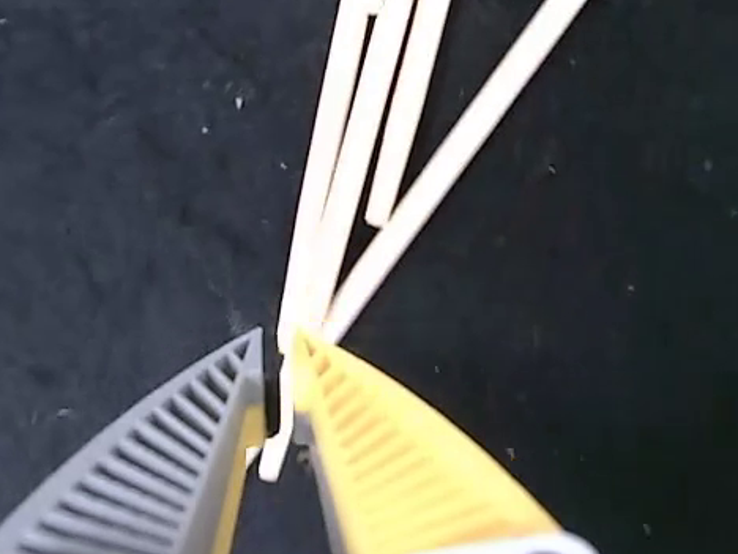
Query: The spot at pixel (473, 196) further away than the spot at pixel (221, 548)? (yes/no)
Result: yes
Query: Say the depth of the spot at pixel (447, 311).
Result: 15.5 cm.
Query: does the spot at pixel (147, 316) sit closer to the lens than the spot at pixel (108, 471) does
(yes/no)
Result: no
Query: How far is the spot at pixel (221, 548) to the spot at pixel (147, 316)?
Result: approx 6.2 cm
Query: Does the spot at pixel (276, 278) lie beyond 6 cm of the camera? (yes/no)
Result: yes
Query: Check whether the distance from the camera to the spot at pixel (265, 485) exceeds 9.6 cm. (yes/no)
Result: yes
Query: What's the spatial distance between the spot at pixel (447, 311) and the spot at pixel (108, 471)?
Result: Around 8.2 cm, point to point.
